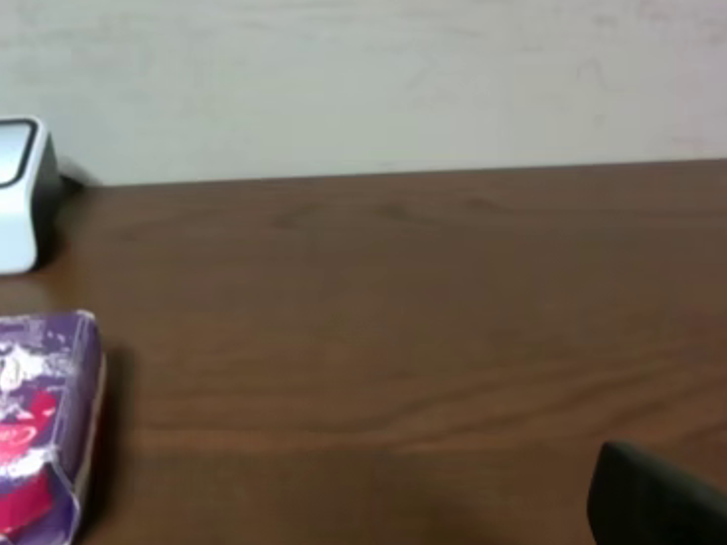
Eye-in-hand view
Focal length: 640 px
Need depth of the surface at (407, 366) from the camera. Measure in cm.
38.2 cm
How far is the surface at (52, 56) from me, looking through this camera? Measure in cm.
52.8 cm
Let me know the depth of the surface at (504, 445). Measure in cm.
33.3 cm
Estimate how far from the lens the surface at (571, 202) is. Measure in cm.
58.7 cm
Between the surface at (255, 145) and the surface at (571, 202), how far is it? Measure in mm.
284 mm
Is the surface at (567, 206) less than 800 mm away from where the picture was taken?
yep
